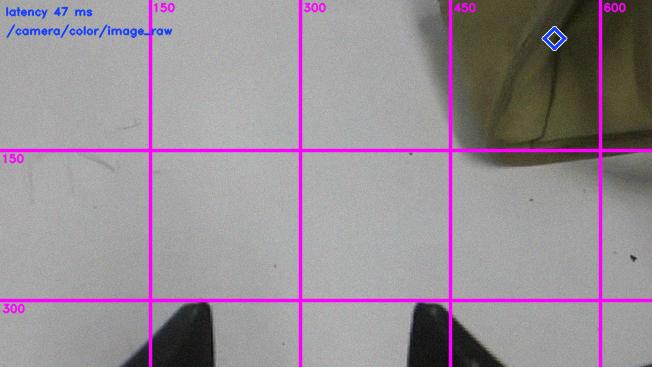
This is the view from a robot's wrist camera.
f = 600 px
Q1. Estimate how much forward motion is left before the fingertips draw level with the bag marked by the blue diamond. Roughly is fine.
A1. Approximately 22 cm

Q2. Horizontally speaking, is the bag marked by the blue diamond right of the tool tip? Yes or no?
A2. Yes

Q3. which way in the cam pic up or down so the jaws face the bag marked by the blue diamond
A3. Up

